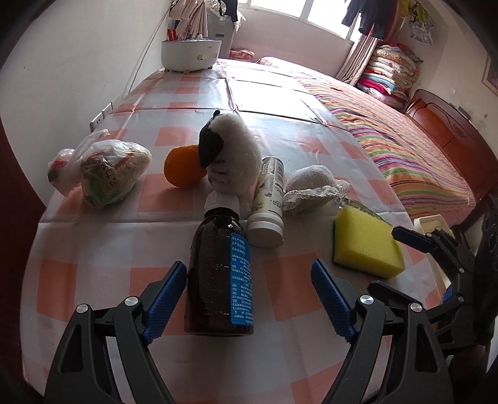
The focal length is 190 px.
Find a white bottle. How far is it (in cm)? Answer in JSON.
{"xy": [265, 223], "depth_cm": 15.3}
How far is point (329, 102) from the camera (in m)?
0.580
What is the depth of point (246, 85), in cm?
46.0
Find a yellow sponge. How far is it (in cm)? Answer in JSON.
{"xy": [365, 246], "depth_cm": 16.0}
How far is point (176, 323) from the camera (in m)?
0.117
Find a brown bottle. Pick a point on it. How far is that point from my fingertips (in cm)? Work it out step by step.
Where the fingertips would meet: pixel (248, 261), depth ≈ 13.1 cm
Brown bottle: pixel (218, 307), depth ≈ 9.4 cm
Ahead = object depth - fingertip depth = 9.4 - 13.1 = -3.7 cm
Right of the fingertips ≈ -1.6 cm
Down from the fingertips ≈ 1.8 cm
Distance = sqrt(ahead^2 + right^2 + down^2) = sqrt((-3.7)^2 + (-1.6)^2 + 1.8^2) = 4.4 cm
